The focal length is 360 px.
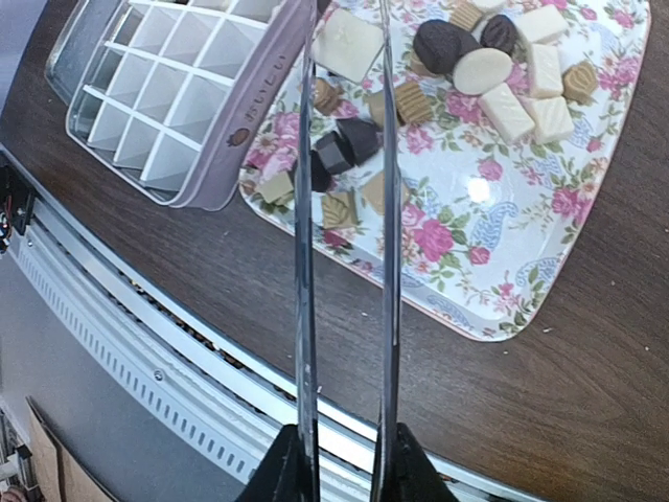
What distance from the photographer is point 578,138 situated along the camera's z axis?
0.616 feet

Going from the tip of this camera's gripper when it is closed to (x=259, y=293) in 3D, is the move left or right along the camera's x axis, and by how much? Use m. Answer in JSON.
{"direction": "left", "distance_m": 0.061}

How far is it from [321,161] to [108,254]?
0.247m

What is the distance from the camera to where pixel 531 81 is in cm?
18.7

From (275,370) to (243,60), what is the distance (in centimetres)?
23.8

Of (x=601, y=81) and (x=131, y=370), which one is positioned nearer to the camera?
(x=601, y=81)

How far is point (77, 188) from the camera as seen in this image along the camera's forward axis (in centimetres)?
31.7

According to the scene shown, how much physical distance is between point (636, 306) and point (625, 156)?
0.343 feet

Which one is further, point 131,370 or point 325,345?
point 131,370

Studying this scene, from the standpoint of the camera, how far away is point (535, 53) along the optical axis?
0.178 meters

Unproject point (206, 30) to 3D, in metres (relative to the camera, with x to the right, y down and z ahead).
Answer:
(-0.109, -0.178, 0.239)

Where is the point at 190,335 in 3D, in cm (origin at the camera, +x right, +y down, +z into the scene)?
(-12.8, 7.4, 28.0)

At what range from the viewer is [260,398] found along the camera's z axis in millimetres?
262

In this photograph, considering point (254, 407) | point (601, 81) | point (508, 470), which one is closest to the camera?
point (601, 81)

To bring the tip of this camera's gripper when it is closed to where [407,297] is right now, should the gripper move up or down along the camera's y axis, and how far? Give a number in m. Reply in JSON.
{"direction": "up", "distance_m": 0.025}

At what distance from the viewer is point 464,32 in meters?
0.191

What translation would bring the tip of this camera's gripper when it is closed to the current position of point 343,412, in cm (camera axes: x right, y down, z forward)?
(0.1, 6.8, 15.3)

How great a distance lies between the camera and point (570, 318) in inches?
7.88

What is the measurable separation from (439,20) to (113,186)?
1.043ft

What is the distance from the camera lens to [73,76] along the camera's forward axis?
31.5 cm

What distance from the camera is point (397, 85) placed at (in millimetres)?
198

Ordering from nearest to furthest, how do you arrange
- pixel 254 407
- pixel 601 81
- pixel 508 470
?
pixel 601 81 < pixel 508 470 < pixel 254 407

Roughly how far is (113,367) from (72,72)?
356 mm

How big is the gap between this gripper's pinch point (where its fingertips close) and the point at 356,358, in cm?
15.0

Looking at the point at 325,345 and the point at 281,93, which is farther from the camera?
the point at 325,345

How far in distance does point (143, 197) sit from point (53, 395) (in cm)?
34.2

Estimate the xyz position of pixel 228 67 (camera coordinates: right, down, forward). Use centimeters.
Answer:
(-8.3, -13.4, 23.2)
